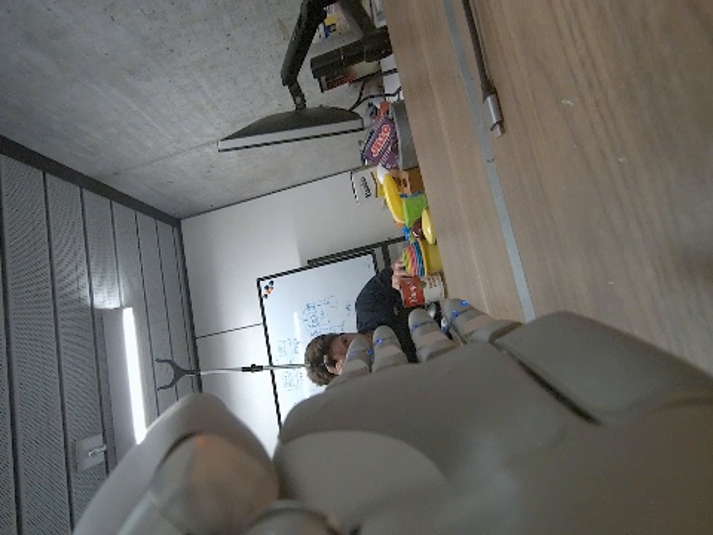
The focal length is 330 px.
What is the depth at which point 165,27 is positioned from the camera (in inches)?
41.36

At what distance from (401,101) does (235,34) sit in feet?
2.63

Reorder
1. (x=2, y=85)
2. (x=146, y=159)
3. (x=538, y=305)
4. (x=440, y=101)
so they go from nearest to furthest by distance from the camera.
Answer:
(x=538, y=305), (x=440, y=101), (x=2, y=85), (x=146, y=159)

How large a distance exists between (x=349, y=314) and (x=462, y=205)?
1637mm

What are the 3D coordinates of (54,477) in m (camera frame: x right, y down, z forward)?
(-1.176, 0.753, 1.111)

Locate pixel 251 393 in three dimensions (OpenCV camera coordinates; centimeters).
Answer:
(-72.6, 79.7, 215.7)

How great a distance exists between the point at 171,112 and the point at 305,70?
610mm

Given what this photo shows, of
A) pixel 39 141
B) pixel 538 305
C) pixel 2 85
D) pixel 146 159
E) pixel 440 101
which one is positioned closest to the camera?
pixel 538 305

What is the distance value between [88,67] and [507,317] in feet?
4.93

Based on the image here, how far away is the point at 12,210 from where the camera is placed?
1.20 meters

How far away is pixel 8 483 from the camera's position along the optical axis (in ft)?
3.17

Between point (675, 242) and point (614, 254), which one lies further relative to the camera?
point (614, 254)

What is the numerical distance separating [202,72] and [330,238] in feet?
4.24

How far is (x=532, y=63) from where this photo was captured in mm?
198

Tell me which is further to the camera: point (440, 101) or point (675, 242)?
point (440, 101)

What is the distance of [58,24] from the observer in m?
0.93

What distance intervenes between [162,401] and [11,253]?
1.04m

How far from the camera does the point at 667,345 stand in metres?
0.14

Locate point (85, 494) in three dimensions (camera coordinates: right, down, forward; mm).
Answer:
(-1143, 879, 1217)

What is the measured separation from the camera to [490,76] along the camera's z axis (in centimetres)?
25.1

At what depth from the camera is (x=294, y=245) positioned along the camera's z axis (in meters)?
2.35

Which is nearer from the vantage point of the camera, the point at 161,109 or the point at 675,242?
the point at 675,242

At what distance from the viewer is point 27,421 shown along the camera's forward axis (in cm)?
106.8
